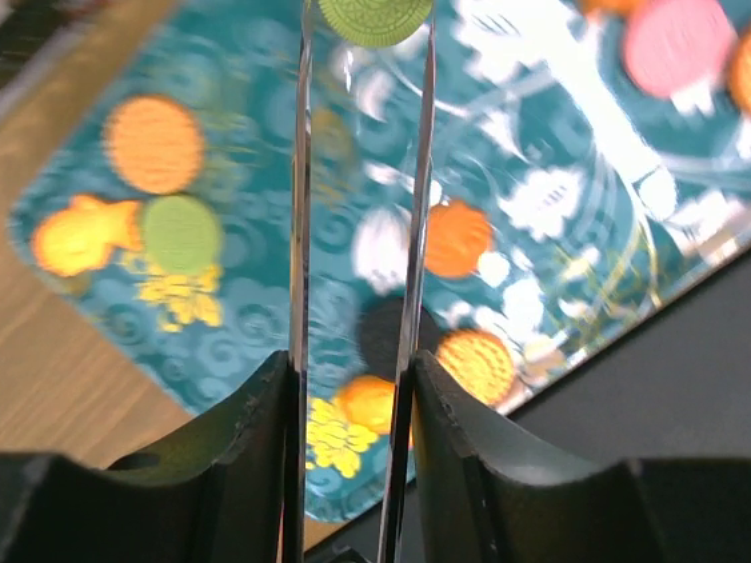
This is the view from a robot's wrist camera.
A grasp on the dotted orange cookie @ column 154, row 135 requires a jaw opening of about 50 mm.
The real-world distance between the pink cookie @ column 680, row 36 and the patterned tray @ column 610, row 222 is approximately 88 mm.
